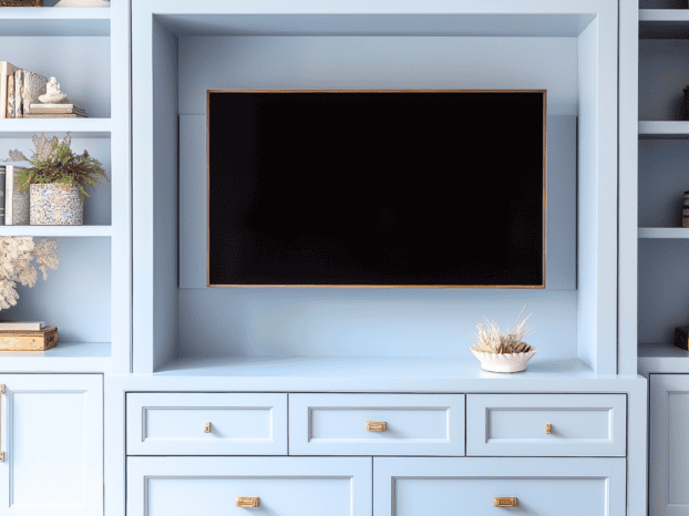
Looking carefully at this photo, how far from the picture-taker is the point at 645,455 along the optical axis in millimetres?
2586

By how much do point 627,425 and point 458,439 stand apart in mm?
564

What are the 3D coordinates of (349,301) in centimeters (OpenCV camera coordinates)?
(2, 17, 307)

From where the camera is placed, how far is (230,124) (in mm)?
2868

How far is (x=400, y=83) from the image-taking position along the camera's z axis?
9.69 feet

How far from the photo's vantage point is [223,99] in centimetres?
286

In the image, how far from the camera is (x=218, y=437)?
2.67m

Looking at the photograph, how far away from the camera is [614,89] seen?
255cm

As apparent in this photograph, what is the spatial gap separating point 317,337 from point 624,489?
4.02ft

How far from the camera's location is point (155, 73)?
2.68m

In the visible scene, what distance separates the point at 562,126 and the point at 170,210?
1.50 metres

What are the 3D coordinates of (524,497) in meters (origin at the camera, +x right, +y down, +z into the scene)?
(0.60, 0.79, 2.62)

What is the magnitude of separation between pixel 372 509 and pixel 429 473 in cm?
22

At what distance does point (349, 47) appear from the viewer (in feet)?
9.69

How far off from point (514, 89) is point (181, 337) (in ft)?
5.26

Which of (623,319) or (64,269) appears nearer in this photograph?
(623,319)

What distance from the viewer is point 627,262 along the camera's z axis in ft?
8.55

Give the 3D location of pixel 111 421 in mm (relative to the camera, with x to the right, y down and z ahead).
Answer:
(-769, 537, 2671)

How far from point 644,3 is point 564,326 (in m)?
1.30
